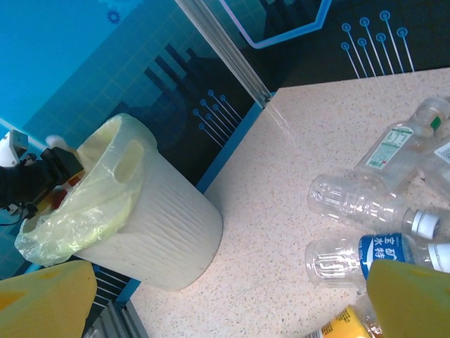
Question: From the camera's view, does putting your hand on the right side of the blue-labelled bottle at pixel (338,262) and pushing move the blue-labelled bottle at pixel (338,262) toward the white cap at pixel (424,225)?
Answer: no

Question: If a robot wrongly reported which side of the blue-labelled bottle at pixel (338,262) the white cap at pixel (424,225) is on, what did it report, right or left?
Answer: left

